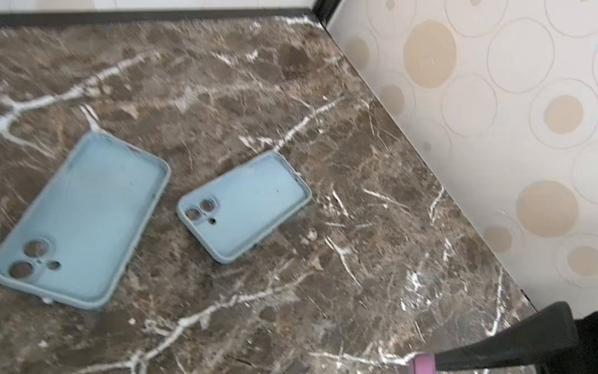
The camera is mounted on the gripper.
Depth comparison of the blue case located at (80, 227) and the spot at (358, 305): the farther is the spot at (358, 305).
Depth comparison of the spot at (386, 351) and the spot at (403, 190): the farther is the spot at (403, 190).
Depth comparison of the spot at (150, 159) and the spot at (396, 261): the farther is the spot at (396, 261).
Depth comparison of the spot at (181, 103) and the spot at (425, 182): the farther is the spot at (425, 182).
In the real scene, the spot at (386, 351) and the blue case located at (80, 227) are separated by 31.9 cm, point to point.
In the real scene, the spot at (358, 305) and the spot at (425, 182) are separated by 27.7 cm, point to point.
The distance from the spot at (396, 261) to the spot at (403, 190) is 12.9 cm.
